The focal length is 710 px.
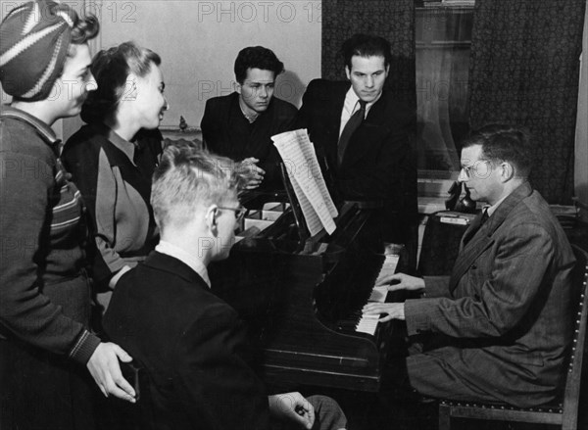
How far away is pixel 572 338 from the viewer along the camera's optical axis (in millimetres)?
2516

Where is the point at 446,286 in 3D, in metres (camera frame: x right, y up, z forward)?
(0.63, -0.30, 2.98)

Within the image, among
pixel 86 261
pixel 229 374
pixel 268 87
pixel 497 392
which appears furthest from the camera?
pixel 268 87

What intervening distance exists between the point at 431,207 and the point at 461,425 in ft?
5.35

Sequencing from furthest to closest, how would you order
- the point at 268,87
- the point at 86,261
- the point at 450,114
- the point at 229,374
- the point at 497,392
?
the point at 450,114
the point at 268,87
the point at 497,392
the point at 86,261
the point at 229,374

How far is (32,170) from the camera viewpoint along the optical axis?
178cm

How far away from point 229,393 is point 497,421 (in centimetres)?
205

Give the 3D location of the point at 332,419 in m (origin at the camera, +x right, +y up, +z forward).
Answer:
(0.12, -0.62, 2.17)

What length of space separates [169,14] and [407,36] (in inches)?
60.4

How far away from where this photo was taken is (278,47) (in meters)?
4.55

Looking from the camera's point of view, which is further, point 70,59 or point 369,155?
point 369,155

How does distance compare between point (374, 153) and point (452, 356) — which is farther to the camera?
point (374, 153)

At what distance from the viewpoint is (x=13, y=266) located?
1.72 meters

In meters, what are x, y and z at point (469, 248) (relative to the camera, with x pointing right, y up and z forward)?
(0.67, -0.13, 2.71)

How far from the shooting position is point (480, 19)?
14.0 ft

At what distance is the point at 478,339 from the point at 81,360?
146cm

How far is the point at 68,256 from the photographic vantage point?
1.95 m

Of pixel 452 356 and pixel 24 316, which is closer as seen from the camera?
pixel 24 316

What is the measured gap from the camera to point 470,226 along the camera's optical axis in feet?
9.30

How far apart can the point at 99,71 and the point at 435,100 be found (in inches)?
112

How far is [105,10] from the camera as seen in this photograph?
4.60 m

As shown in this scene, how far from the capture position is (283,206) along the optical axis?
296 centimetres

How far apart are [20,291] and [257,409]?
2.11 feet
